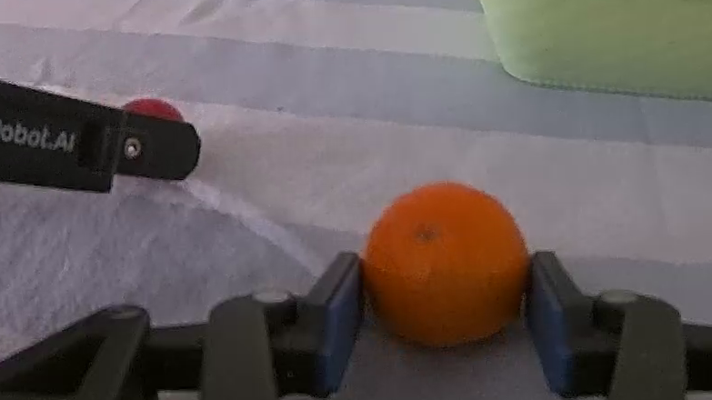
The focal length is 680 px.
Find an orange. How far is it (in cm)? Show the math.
Pixel: (446, 264)
Edges: (436, 181), (455, 346)
Apparent size = √((455 − 436)² + (346 − 181)²) = 166 px
True size ≈ 3.4 cm
Depth = focal length × true size ÷ apparent size = 680 × 3.4 ÷ 166 = 13.9 cm
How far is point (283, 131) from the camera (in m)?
0.235
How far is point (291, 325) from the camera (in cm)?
9.8
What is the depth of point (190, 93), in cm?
25.8
